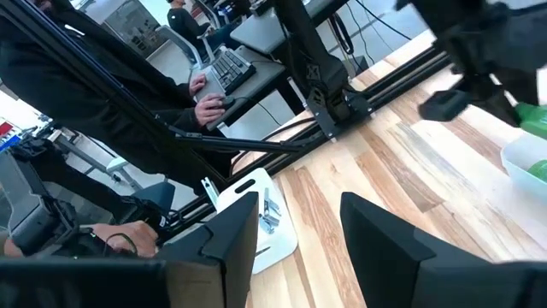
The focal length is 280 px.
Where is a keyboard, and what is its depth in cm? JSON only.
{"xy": [232, 69], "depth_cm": 117.3}
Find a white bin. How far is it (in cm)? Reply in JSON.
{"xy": [525, 151], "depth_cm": 41.7}
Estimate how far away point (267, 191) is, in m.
0.649
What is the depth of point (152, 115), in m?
0.588
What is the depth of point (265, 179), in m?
0.639
